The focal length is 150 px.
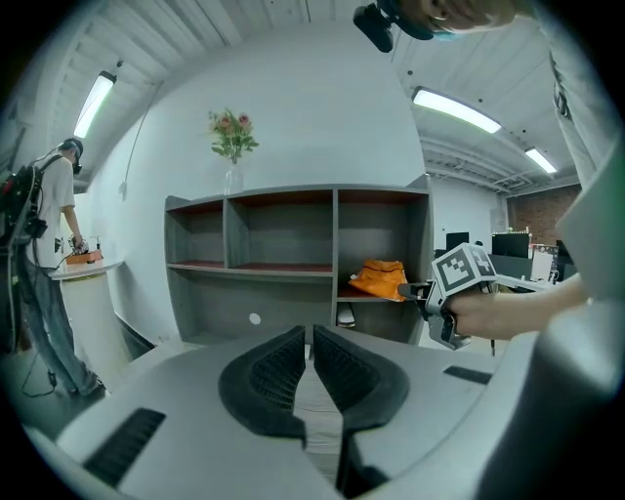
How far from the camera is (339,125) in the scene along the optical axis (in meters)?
0.446

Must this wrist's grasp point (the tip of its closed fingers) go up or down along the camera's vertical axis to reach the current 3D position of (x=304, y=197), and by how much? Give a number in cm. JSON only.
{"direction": "up", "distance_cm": 20.9}

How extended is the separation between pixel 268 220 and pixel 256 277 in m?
0.216

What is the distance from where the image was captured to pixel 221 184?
526mm

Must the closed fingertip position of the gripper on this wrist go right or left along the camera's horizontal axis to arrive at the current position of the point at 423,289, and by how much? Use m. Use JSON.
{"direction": "right", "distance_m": 0.209}

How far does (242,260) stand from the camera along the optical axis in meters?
0.472

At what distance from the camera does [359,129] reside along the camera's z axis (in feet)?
1.440

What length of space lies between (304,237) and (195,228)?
1.552ft

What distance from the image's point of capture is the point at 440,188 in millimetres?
2168

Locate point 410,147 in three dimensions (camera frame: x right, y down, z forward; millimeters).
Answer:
(371, -386, 421)

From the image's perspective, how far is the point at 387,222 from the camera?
0.454m

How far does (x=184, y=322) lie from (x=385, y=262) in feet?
2.691

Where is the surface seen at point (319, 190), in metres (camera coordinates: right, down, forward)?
(0.022, -0.155, 0.361)

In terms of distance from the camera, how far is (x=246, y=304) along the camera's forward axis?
0.540m

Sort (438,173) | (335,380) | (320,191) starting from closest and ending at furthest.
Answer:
(335,380) → (320,191) → (438,173)

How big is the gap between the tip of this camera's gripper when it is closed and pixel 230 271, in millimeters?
371

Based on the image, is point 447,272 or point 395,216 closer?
point 447,272

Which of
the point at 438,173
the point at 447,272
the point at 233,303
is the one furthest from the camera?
the point at 438,173

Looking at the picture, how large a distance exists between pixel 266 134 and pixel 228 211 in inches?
14.41

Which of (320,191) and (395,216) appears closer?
(320,191)

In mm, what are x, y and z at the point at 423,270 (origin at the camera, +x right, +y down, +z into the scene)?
(317, 54, 356)

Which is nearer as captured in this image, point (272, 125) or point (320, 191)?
point (320, 191)

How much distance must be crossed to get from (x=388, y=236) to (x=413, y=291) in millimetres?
245

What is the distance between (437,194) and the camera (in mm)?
2184

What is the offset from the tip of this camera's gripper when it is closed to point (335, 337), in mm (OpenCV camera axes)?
(8, 3, -22)

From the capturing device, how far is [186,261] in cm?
50.9

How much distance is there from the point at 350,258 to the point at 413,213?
250 mm
